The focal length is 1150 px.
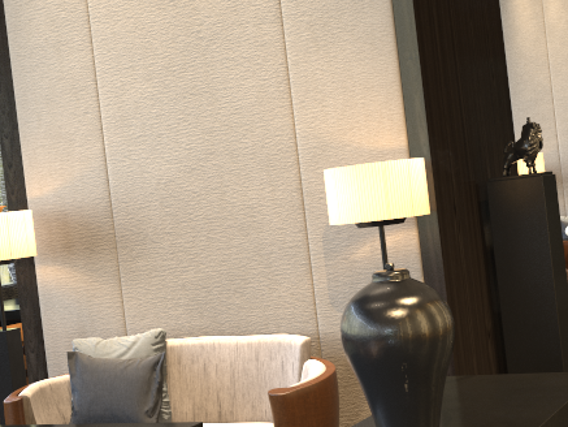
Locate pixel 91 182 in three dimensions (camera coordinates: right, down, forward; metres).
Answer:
(-0.88, -0.14, 5.24)

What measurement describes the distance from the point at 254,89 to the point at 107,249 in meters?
1.04

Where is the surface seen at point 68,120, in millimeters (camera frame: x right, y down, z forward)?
(-997, -429, 5281)

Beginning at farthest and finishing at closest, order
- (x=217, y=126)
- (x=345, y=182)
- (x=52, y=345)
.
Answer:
(x=52, y=345) > (x=217, y=126) > (x=345, y=182)

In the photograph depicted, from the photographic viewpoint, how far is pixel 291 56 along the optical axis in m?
4.77

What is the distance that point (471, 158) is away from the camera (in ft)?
16.3

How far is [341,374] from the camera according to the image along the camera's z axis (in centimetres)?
475

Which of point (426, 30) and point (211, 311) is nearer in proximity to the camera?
point (426, 30)

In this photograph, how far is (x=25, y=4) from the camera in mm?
5348

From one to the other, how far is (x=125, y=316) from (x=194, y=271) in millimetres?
432

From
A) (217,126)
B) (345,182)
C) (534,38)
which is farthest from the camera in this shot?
(534,38)

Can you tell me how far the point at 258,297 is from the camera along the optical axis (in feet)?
16.1

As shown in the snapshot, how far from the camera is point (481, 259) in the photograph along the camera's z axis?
4956mm

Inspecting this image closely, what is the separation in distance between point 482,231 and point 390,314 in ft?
6.84

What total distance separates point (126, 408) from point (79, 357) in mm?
338

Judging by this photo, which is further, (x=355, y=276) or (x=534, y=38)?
(x=534, y=38)

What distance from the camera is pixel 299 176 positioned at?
4.78 metres

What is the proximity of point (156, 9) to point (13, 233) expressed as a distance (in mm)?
1165

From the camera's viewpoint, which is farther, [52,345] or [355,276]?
[52,345]

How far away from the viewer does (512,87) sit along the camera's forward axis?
13389mm

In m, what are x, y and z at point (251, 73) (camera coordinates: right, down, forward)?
(-0.14, -0.59, 4.85)

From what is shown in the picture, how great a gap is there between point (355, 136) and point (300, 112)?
26 centimetres

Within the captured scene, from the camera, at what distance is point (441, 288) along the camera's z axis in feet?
14.8
